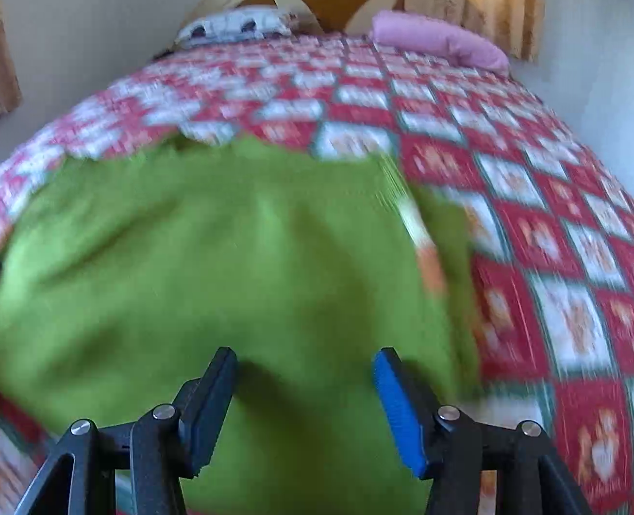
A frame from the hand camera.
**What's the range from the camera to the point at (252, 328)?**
5.4 in

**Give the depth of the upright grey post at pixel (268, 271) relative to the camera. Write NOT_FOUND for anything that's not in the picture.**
NOT_FOUND

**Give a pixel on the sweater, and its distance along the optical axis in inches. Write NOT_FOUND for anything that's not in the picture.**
(213, 272), 6.3 in

